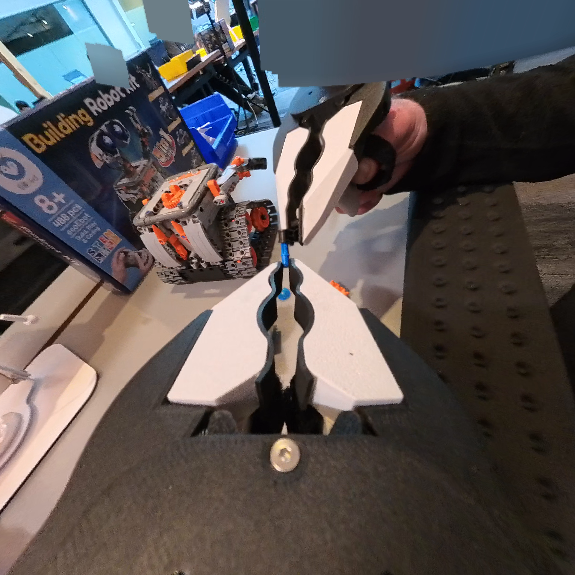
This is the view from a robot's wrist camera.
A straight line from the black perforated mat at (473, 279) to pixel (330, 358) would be 19.7 cm long.
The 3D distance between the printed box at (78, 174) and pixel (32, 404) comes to 30.6 cm.
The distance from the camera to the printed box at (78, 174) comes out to 31.6 cm.
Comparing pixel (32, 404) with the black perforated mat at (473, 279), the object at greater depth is pixel (32, 404).
